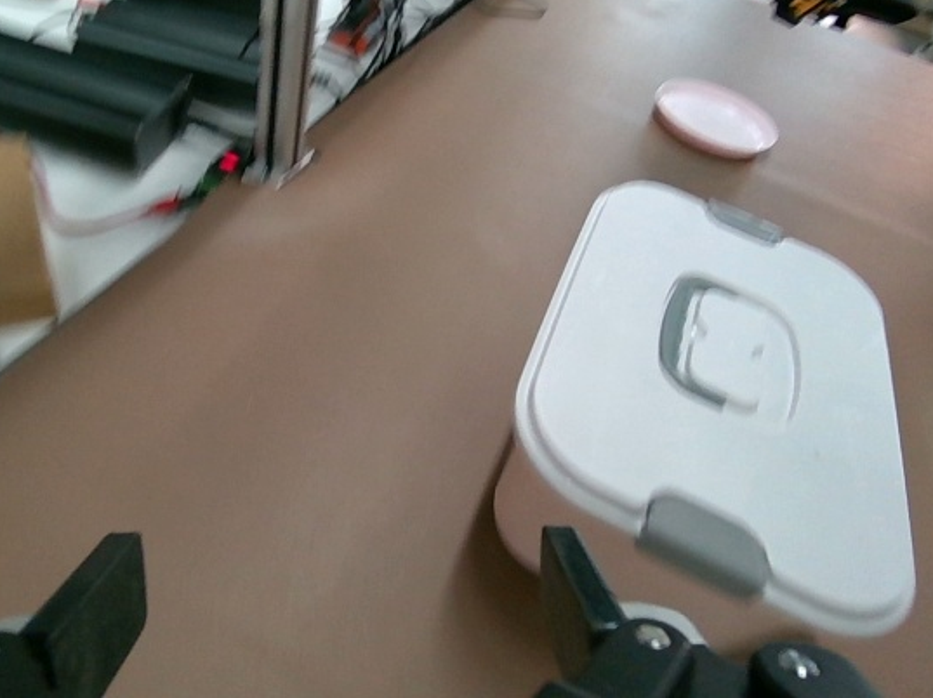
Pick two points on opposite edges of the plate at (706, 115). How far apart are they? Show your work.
Actual size ≈ 18.9 cm
Edge pixels: (655, 99), (776, 139)
Size in pixels = √((776 - 655)² + (139 - 99)²) = 127 px
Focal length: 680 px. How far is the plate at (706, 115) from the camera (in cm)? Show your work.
Depth = focal length · actual size / size in pixels = 680 · 18.9 / 127 = 101.2 cm
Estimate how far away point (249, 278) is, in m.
0.63
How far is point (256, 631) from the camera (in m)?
0.42
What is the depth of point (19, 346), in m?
0.52
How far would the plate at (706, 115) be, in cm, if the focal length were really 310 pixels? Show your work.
Depth = focal length · actual size / size in pixels = 310 · 18.9 / 127 = 46.1 cm
